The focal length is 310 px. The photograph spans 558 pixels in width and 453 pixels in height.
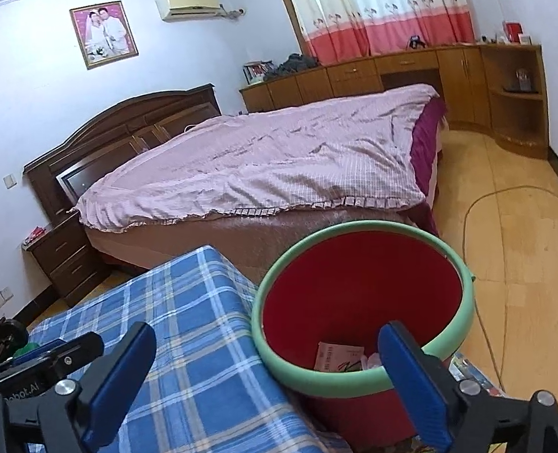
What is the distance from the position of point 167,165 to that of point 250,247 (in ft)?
4.101

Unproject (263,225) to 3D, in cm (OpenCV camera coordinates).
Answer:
(-4.3, -0.4, 85.9)

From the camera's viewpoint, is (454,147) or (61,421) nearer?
(61,421)

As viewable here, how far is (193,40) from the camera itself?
2836mm

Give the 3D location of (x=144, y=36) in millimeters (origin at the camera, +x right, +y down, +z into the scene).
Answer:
(-1274, -1869, 2338)

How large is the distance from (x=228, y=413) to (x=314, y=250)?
0.774ft

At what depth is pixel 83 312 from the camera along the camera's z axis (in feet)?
1.550

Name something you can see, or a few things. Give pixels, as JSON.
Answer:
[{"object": "cable", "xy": [467, 213]}]

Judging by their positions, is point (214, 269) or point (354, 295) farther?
point (214, 269)

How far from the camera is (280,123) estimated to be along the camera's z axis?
1.877 metres

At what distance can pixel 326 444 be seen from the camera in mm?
238

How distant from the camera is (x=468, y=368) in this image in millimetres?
393

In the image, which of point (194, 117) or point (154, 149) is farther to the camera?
point (194, 117)

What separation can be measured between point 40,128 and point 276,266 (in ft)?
7.692

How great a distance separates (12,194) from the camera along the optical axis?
1544 mm

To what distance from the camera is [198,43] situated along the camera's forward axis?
2.895 metres

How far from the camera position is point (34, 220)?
5.590ft

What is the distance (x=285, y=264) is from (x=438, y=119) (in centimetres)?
183.9
